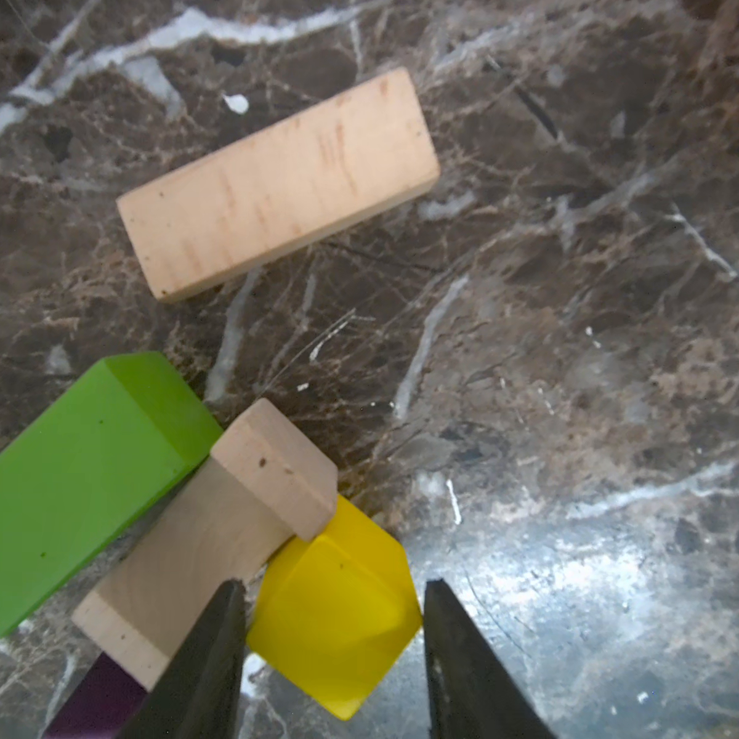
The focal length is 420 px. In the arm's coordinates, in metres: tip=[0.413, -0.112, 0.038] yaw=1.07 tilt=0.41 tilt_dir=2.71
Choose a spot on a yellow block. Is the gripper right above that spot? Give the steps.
Yellow block: at (335, 622)
Going straight down, the gripper lands at: (333, 601)
Gap right in the picture ≈ 0.001 m
Gap up in the picture ≈ -0.002 m
Picture right, in the arm's axes = (cos(yaw), sin(yaw)) = (cos(1.07), sin(1.07)) = (0.480, 0.877)
Picture up, in the arm's axes = (-sin(yaw), cos(yaw)) = (-0.877, 0.480)
Move = gap right × picture right + gap up × picture up = 0.001 × (0.480, 0.877) + (-0.002) × (-0.877, 0.480) = (0.002, 0.000) m
Target = tip + move = (0.413, -0.112) + (0.002, 0.000) = (0.415, -0.112) m
Length of the move = √(0.002² + 0.000²) = 0.002 m
Lined up (within 0.02 m)? 0.002 < 0.02, so yes
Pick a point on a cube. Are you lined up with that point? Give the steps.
Cube: at (125, 435)
Going straight down, the gripper lands at: (333, 601)
Gap right in the picture ≈ -0.043 m
Gap up in the picture ≈ 0.037 m
Picture right, in the arm's axes = (cos(yaw), sin(yaw)) = (cos(1.07), sin(1.07)) = (0.480, 0.877)
Picture up, in the arm's axes = (-sin(yaw), cos(yaw)) = (-0.877, 0.480)
Move = gap right × picture right + gap up × picture up = -0.043 × (0.480, 0.877) + 0.037 × (-0.877, 0.480) = (-0.053, -0.020) m
Target = tip + move = (0.413, -0.112) + (-0.053, -0.020) = (0.360, -0.132) m
Length of the move = √((-0.053)² + (-0.020)²) = 0.057 m
Lined up (within 0.02 m)? 0.057 ≥ 0.02, so no
